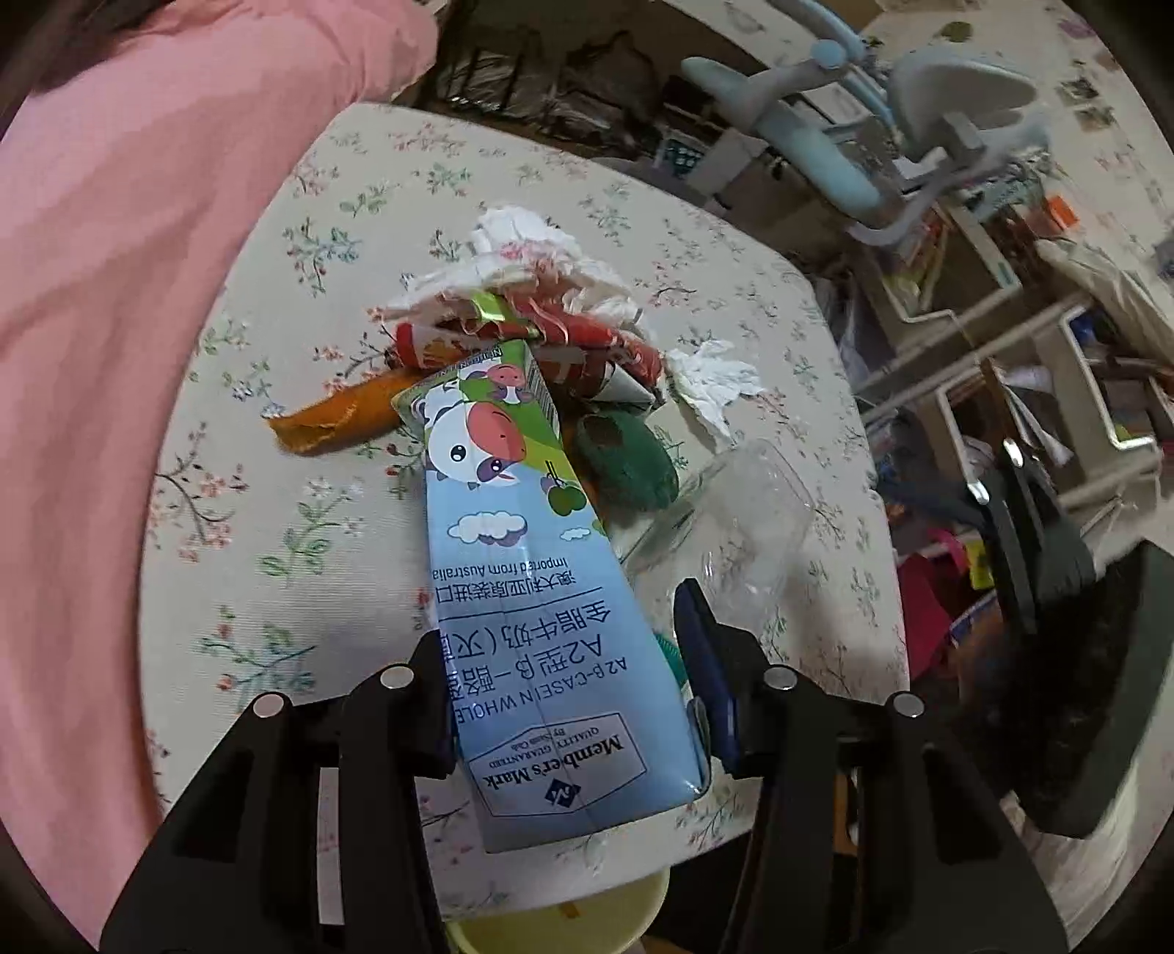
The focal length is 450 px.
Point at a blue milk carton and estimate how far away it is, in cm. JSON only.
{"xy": [528, 587], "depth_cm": 10.0}
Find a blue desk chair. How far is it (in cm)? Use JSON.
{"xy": [817, 154], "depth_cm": 46.2}
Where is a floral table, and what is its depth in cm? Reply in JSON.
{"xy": [242, 470], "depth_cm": 12.3}
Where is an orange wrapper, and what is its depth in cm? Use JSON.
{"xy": [337, 418], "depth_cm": 14.3}
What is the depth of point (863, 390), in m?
0.829
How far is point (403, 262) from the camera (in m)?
0.186
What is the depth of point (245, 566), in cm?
11.4
